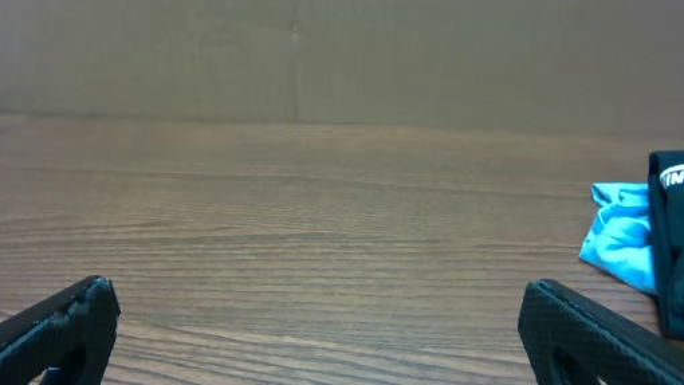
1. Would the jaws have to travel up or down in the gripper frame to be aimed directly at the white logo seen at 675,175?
down
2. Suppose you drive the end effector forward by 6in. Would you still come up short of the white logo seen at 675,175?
yes
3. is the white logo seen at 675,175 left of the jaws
no
